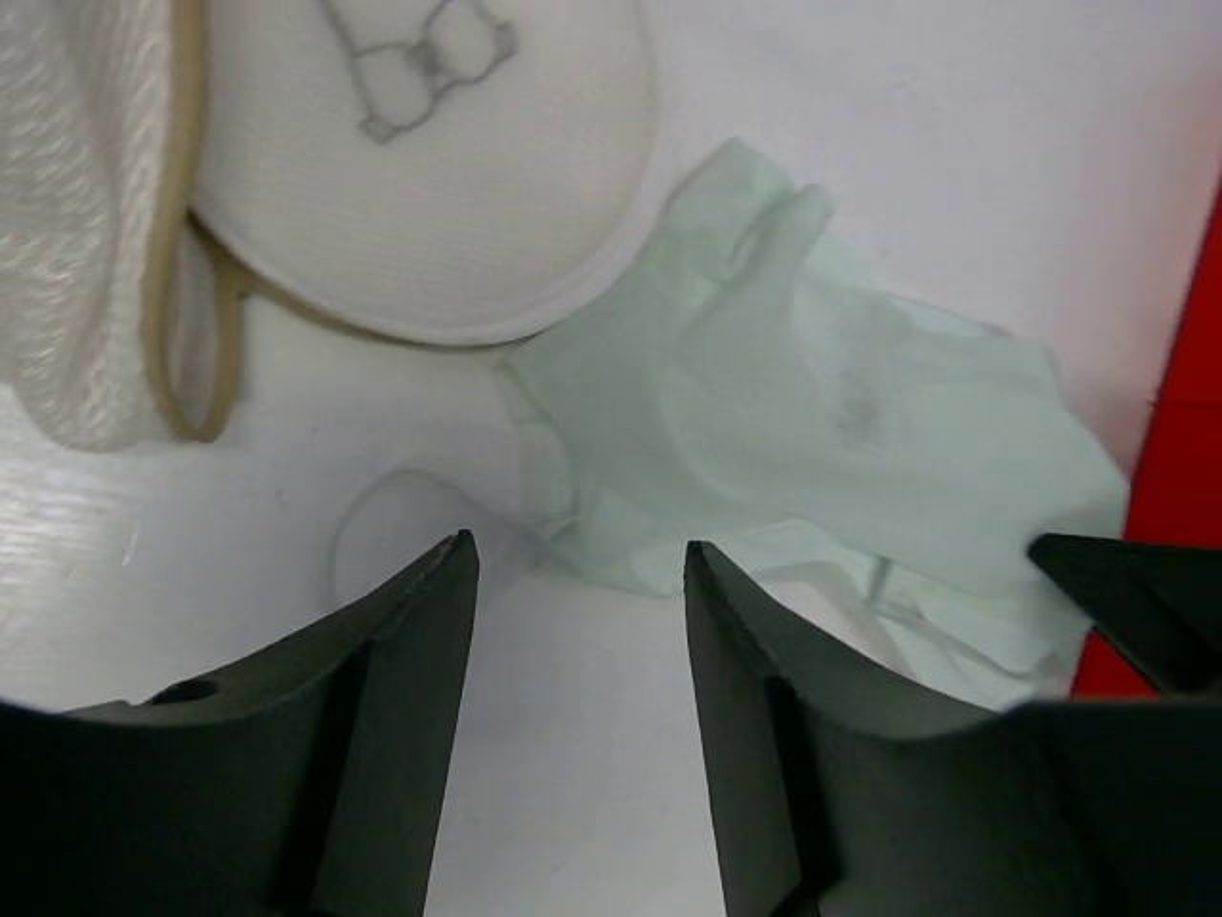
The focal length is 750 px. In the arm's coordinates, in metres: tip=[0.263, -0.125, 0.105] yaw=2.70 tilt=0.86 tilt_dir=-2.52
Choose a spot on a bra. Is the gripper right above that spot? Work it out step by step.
Bra: at (802, 421)
Where the gripper would land: (434, 474)
Offset right in the picture: about 0.151 m
Offset up in the picture: about 0.011 m
Picture right, in the arm's axes = (cos(yaw), sin(yaw)) = (cos(2.70), sin(2.70)) = (-0.904, 0.427)
Picture up, in the arm's axes = (-sin(yaw), cos(yaw)) = (-0.427, -0.904)
Move = offset right * picture right + offset up * picture up = 0.151 * (-0.904, 0.427) + 0.011 * (-0.427, -0.904) = (-0.141, 0.055) m
Goal = tip + move = (0.263, -0.125) + (-0.141, 0.055) = (0.122, -0.070) m
Length of the move = sqrt((-0.141)^2 + 0.055^2) = 0.151 m
Lined up (within 0.02 m)? 0.151 >= 0.02, so no
